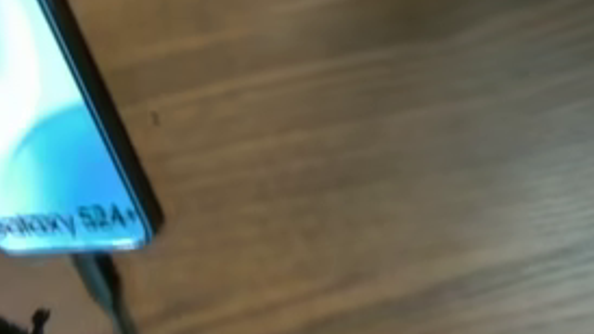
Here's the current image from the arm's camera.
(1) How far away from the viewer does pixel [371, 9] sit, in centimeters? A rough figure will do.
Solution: Close to 20 centimeters.
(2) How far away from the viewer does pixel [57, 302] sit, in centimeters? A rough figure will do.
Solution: Close to 33 centimeters.
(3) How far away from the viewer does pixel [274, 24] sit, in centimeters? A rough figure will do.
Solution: Close to 21 centimeters.
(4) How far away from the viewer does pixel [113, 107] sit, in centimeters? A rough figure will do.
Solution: Close to 25 centimeters.
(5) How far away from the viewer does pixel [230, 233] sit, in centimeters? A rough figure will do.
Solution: Close to 27 centimeters.
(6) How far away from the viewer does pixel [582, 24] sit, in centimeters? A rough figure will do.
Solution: Close to 18 centimeters.
